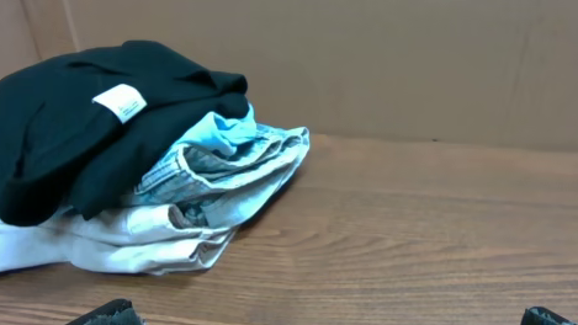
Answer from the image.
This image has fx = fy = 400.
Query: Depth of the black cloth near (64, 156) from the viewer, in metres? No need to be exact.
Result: The black cloth near (64, 156) lies at roughly 0.28 metres from the camera.
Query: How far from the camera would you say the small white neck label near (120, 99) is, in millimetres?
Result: The small white neck label near (120, 99) lies at roughly 315 millimetres from the camera.
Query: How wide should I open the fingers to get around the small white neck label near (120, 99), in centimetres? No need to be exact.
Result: The small white neck label near (120, 99) is approximately 3 centimetres in width.
